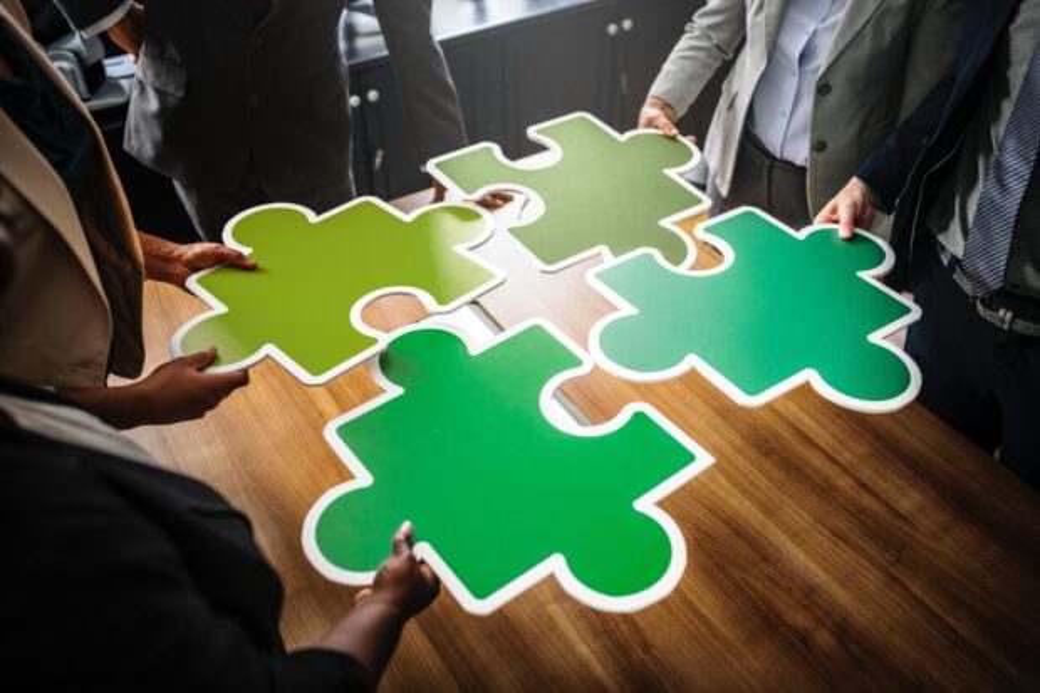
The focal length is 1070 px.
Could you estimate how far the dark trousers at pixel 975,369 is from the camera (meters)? 1.73 m.
